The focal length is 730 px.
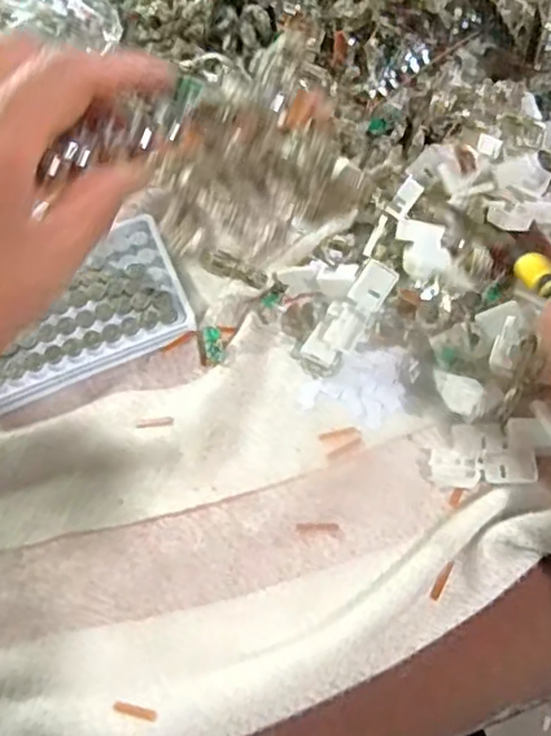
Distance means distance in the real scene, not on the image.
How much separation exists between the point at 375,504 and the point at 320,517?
3.0cm

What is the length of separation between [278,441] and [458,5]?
305 millimetres

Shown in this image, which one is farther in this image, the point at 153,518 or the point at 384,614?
the point at 153,518

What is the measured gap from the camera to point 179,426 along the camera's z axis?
0.421m

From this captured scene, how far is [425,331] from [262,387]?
3.98 inches

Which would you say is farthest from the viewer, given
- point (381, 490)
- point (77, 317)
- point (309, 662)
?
point (77, 317)

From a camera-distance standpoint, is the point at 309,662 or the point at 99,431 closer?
the point at 309,662

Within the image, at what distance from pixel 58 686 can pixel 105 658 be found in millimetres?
23

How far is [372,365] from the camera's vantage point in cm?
43.3

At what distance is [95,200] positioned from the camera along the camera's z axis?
24.5 cm

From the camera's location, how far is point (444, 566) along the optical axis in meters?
0.370

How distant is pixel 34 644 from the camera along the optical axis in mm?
389

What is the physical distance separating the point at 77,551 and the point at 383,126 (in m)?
0.305

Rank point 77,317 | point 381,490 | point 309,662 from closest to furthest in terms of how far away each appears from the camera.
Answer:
point 309,662
point 381,490
point 77,317

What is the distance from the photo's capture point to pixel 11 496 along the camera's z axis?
428 mm

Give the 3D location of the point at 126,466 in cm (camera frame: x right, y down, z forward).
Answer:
(-8.1, 5.3, 42.3)

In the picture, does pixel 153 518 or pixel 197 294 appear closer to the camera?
pixel 153 518

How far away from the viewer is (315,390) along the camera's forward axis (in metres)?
0.432

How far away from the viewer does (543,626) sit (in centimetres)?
36.2

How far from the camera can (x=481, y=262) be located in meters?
0.423

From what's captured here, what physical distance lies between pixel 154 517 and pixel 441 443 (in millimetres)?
161

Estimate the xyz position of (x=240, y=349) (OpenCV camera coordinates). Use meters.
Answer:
(-0.020, -0.012, 0.445)

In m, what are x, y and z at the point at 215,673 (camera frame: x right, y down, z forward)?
(-0.026, 0.141, 0.362)
